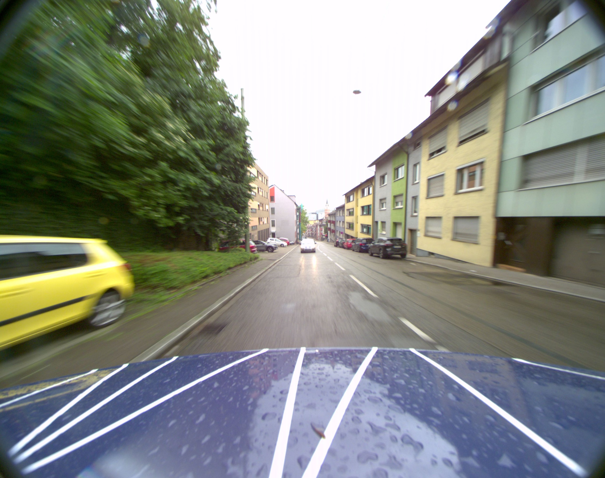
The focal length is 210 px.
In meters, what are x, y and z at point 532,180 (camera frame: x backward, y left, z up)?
(-8.39, -9.04, 2.42)

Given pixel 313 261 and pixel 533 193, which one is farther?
pixel 313 261

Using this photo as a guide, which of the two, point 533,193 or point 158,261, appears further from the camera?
point 533,193

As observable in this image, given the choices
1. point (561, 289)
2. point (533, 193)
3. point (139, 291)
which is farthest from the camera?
point (533, 193)

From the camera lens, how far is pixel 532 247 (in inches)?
324

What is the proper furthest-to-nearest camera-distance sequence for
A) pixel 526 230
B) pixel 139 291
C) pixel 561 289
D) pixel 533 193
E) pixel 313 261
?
pixel 313 261 > pixel 526 230 > pixel 533 193 > pixel 561 289 > pixel 139 291

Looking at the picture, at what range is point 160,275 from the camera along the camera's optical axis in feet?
18.9

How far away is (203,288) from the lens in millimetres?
6622

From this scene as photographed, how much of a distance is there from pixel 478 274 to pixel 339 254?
1264cm

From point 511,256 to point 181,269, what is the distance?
13.4 m

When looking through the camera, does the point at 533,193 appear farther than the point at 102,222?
Yes

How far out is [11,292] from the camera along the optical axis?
7.93 ft

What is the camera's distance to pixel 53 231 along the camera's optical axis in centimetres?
537

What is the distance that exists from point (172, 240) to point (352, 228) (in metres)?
36.7

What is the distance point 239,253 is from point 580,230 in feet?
46.4

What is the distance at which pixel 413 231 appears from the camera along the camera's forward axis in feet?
58.9

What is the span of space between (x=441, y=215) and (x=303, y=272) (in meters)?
10.2

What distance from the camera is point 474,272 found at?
9.95m

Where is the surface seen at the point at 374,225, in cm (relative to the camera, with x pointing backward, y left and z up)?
(-2733, -909, 210)

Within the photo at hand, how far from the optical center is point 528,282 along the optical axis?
7767 millimetres

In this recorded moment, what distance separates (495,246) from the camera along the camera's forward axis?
386 inches

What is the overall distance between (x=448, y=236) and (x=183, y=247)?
606 inches

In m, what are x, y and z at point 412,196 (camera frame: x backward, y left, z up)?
(-17.63, -9.04, 3.69)
